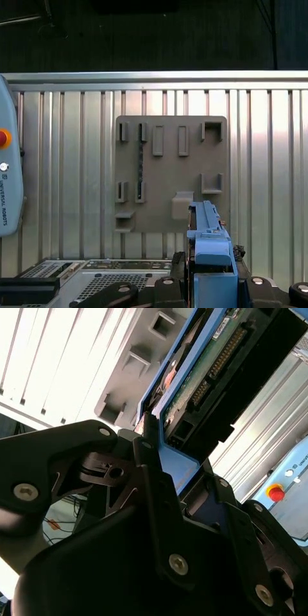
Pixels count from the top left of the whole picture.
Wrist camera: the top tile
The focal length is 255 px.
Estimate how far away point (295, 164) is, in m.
0.476
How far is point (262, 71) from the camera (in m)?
0.481
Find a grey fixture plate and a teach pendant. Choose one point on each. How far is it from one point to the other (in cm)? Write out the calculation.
Grey fixture plate: at (172, 173), depth: about 46.6 cm
Teach pendant: at (0, 154), depth: about 44.0 cm
Offset in the image plane: about 30.2 cm
Depth offset = 46.6 - 44.0 = 2.6 cm
Total distance = sqrt(offset in the image plane^2 + depth offset^2) = sqrt(30.2^2 + 2.6^2) = 30.3 cm
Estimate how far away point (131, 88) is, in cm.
48.2
